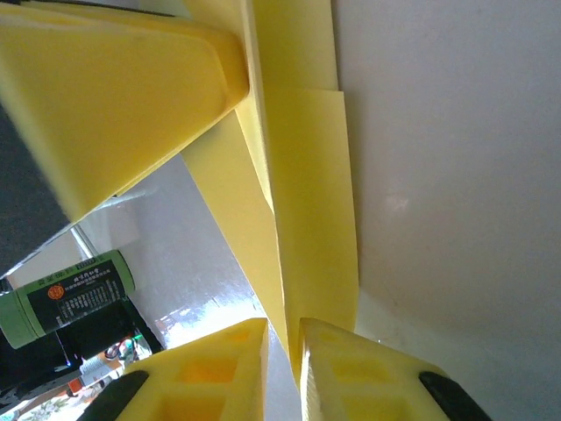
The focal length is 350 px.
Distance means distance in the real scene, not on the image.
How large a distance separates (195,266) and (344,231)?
12.3 centimetres

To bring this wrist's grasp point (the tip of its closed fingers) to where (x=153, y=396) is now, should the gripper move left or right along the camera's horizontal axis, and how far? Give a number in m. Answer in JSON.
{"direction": "left", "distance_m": 0.022}

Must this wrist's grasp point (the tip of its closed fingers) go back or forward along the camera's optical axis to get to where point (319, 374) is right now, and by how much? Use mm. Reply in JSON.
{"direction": "back", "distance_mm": 31}

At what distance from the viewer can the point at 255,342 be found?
75mm

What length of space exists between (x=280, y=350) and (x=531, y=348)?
10.2 centimetres

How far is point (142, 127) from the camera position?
0.205 feet

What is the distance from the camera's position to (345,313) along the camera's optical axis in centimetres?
9.2

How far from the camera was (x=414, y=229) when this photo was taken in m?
0.072

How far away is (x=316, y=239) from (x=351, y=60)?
4.1 centimetres

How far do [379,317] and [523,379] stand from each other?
0.032 metres

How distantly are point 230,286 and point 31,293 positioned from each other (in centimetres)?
24.0

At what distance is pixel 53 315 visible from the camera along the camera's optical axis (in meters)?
0.302

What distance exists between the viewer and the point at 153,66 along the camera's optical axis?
6.1cm

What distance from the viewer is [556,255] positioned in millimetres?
54

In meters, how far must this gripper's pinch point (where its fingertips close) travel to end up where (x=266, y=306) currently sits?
0.031

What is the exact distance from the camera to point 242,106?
92 millimetres

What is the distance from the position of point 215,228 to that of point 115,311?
1.096 ft

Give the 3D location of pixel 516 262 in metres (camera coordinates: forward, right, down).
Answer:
(0.059, 0.041, 0.009)

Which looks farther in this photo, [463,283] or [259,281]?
[259,281]

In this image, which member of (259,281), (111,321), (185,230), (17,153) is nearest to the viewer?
(17,153)

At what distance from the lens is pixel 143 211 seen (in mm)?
229

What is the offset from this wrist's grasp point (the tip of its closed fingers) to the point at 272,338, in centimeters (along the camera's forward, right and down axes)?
(5.4, -0.4, 2.2)

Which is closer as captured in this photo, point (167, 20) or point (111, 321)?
point (167, 20)

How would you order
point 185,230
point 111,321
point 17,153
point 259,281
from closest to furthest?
point 17,153 → point 259,281 → point 185,230 → point 111,321

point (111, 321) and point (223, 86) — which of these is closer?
point (223, 86)

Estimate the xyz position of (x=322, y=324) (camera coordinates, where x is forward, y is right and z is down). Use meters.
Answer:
(0.084, 0.011, 0.028)

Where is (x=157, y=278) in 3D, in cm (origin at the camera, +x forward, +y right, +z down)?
(26.5, -9.4, 5.2)
